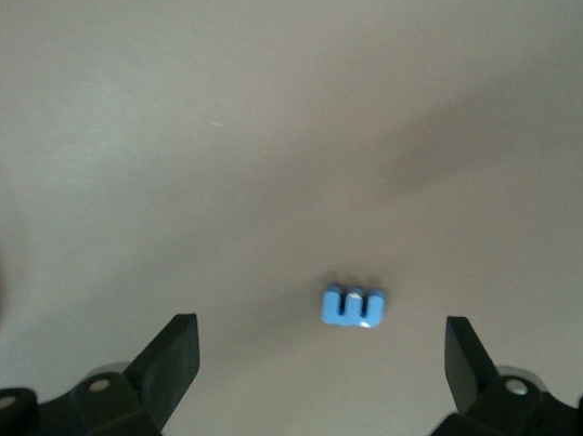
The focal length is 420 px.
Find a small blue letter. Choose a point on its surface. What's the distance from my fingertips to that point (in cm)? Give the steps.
Where the fingertips would meet: at (321, 339), depth ≈ 16.4 cm
Small blue letter: at (353, 306), depth ≈ 25.9 cm
Forward = object depth - fingertip depth = 25.9 - 16.4 = 9.5 cm
Right of the fingertips ≈ 1.4 cm
Down from the fingertips ≈ 1.5 cm
Total distance = √(forward² + right² + down²) = √(9.5² + 1.4² + 1.5²) = 9.7 cm
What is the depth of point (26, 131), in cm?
23.6
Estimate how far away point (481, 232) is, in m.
0.250
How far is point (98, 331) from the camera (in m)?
0.279
